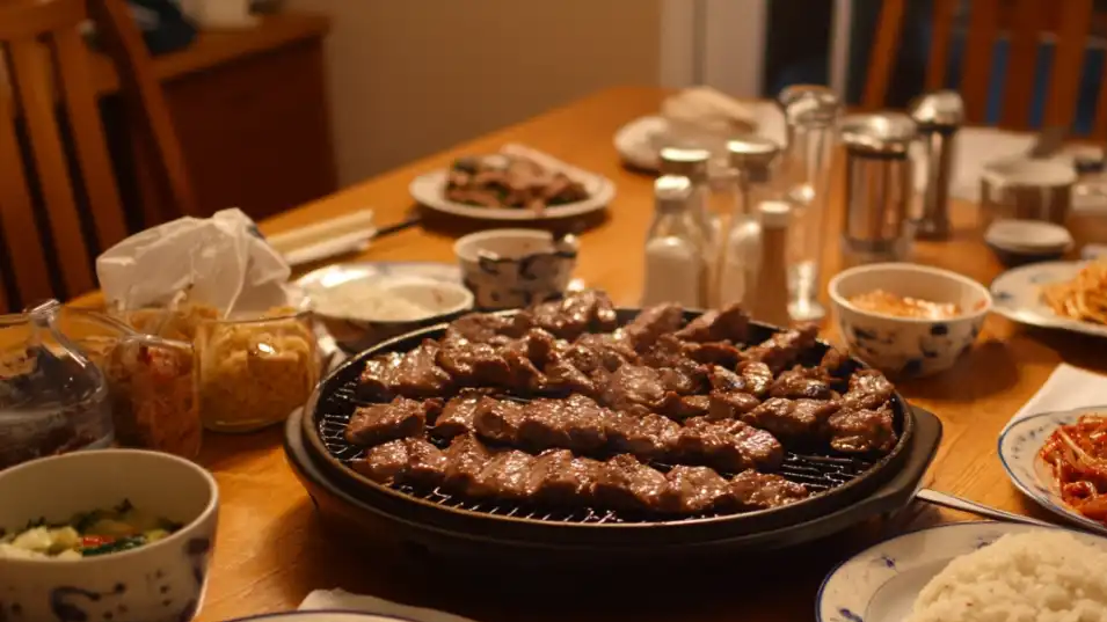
I need the length of the round grill pan. Round it.
32 cm.
